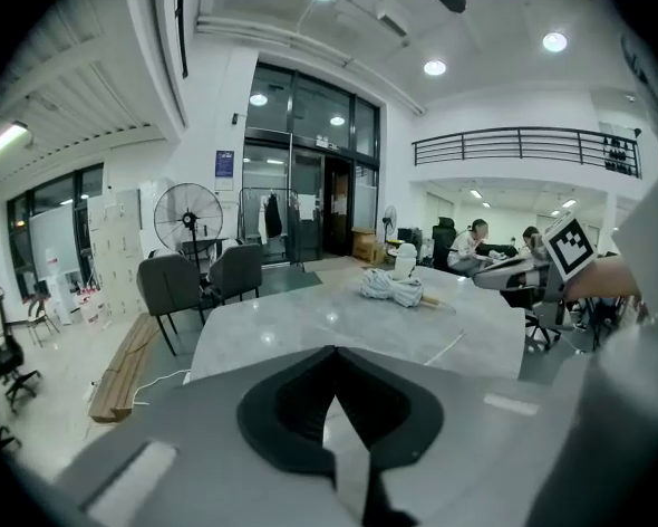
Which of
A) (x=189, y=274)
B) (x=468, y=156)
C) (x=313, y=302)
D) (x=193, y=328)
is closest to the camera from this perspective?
(x=313, y=302)

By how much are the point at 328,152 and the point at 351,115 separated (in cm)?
141.9

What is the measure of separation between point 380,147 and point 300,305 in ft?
16.608

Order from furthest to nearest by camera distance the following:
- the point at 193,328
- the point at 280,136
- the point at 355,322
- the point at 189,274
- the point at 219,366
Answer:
the point at 280,136
the point at 193,328
the point at 189,274
the point at 355,322
the point at 219,366

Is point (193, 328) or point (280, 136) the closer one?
point (193, 328)

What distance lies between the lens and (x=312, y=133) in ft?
10.329

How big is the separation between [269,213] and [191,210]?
128.6cm

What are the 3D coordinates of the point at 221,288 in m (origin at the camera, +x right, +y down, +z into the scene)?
(-0.792, 0.182, 1.111)

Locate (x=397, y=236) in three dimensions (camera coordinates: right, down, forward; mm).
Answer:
(1897, -765, 4419)

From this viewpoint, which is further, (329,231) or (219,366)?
(329,231)

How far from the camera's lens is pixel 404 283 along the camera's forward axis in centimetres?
53.4

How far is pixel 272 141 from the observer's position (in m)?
2.745

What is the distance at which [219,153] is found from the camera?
7.032 ft

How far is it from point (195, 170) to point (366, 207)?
3869 mm

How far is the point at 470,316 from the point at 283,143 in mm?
3785

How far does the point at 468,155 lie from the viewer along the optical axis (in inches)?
121.85

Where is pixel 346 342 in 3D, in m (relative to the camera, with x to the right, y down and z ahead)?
(0.040, 0.184, 0.368)

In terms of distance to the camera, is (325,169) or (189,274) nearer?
(189,274)

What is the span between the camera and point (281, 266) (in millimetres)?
3483

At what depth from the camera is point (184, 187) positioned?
142.2 centimetres

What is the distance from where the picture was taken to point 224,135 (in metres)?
2.097

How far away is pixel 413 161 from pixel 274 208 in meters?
4.514

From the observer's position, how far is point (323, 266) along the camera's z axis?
3.519 meters
